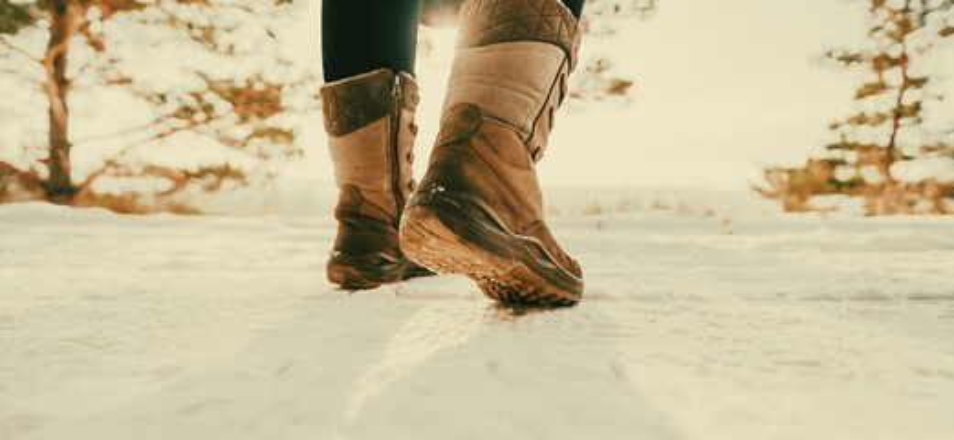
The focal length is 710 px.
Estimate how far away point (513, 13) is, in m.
0.787
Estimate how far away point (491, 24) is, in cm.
79.8
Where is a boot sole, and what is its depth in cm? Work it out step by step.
Pixel: (484, 253)
Edges: (403, 215), (579, 299)
Span in pixels = sqrt((579 - 403)^2 + (299 - 215)^2) = 195 px
Physical span: about 19.9 cm
Depth = focal length * physical span / span in pixels = 710 * 19.9 / 195 = 72.5 cm
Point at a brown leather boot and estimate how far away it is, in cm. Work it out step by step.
Pixel: (370, 175)
Edges: (368, 286), (372, 72)
Span in pixels = sqrt((372 - 368)^2 + (286 - 72)^2) = 214 px
Physical span: about 31.0 cm
Depth = focal length * physical span / span in pixels = 710 * 31.0 / 214 = 102.9 cm
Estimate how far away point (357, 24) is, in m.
0.993
